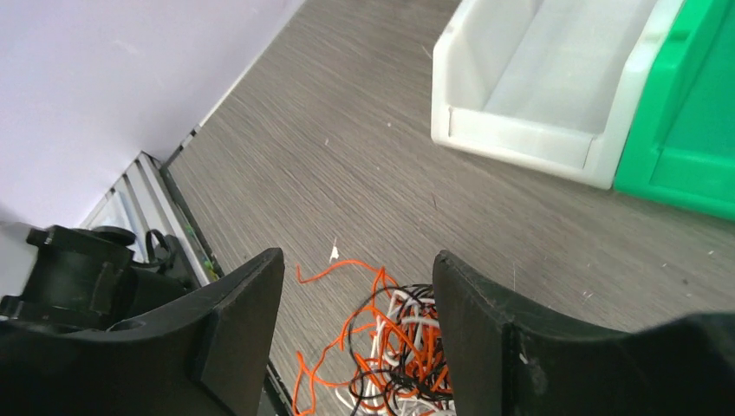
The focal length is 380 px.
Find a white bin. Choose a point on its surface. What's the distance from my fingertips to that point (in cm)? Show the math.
Where the fingertips would meet: at (355, 258), depth ≈ 14.9 cm
White bin: at (544, 61), depth ≈ 28.8 cm
Ahead = object depth − fingertip depth = 28.8 − 14.9 = 13.9 cm
Right of the fingertips ≈ 14.4 cm
Down from the fingertips ≈ -13.5 cm
Straight-line distance = √(ahead² + right² + down²) = √(13.9² + 14.4² + (-13.5)²) = 24.1 cm
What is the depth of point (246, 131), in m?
0.458
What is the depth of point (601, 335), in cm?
6.3
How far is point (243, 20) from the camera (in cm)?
55.7
